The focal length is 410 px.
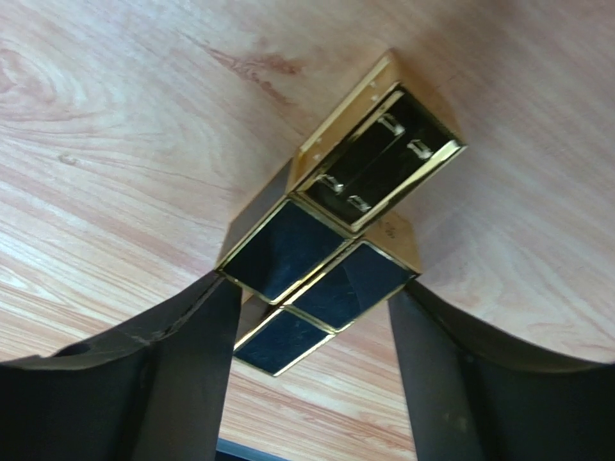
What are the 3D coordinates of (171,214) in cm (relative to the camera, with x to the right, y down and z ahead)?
(-4.5, -0.5, 13.8)

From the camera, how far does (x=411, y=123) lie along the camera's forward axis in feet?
0.289

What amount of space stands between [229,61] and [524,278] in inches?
4.75

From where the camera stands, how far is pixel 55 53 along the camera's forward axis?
0.106 meters

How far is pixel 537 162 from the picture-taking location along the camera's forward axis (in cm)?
11.6

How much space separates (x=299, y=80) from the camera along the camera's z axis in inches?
4.18

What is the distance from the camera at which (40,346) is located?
194mm

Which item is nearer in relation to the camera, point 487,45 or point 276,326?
point 487,45

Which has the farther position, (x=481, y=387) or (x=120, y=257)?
(x=120, y=257)

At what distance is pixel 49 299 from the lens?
17.1 centimetres

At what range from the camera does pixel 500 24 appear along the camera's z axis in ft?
0.308

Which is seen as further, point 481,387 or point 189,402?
point 189,402

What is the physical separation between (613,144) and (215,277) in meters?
0.120

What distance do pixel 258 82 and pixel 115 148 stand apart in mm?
49

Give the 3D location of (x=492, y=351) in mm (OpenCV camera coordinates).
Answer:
(33, 22, 72)

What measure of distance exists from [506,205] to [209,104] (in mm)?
93

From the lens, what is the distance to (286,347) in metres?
0.132

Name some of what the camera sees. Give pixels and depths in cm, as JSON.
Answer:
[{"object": "black-and-gold rectangular case", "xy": [283, 250], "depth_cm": 11.0}, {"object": "bench", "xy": [57, 144], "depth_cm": 12.4}]
